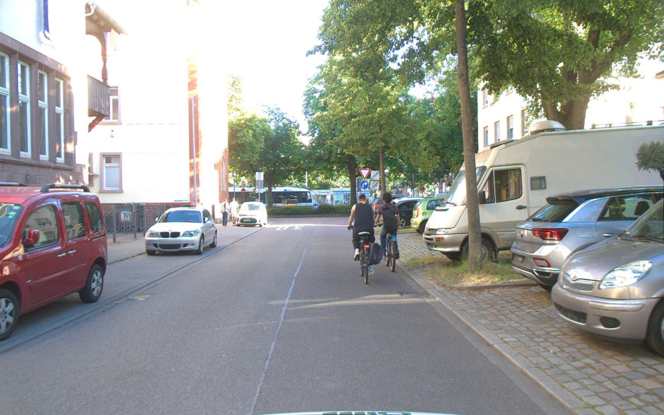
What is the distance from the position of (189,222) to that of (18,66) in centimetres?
640

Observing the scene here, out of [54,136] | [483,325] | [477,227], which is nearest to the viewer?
[483,325]

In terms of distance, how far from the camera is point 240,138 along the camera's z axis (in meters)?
46.3

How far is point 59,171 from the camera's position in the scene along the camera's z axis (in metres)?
16.1

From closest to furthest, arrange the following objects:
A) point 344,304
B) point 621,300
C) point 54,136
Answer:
point 621,300, point 344,304, point 54,136

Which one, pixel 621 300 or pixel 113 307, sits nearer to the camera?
pixel 621 300

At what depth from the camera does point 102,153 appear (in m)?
34.3

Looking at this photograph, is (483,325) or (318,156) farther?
(318,156)

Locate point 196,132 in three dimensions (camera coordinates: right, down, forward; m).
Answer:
(-8.65, -4.23, 34.37)

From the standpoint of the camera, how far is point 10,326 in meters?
6.75

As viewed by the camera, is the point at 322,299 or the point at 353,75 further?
the point at 353,75

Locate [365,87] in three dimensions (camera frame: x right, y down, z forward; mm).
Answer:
(1174, -4710, 23713)

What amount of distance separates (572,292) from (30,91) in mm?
14515

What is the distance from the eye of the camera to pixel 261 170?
54612mm

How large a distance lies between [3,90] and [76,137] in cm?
361

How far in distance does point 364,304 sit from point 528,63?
225 inches

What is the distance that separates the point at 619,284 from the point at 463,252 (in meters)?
7.43

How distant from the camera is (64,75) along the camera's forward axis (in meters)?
16.6

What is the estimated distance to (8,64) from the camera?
551 inches

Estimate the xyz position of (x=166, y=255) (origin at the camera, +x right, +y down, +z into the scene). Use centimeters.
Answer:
(-529, 152, 1724)

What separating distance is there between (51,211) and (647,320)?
768 centimetres

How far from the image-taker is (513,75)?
1157cm

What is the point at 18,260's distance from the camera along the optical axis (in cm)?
693
